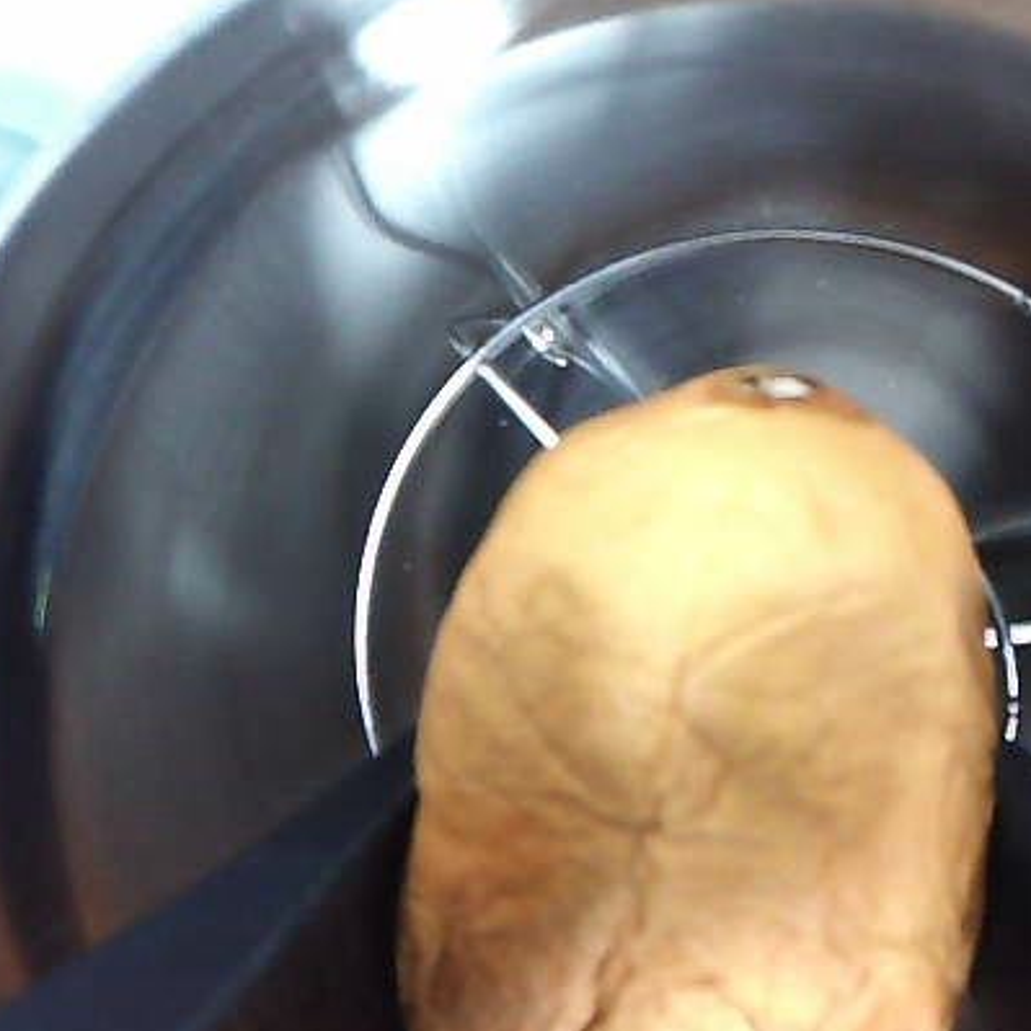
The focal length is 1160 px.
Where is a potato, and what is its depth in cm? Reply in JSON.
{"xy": [709, 729], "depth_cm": 8.7}
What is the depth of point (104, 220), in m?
0.116
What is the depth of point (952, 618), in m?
0.093
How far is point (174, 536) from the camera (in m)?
0.147
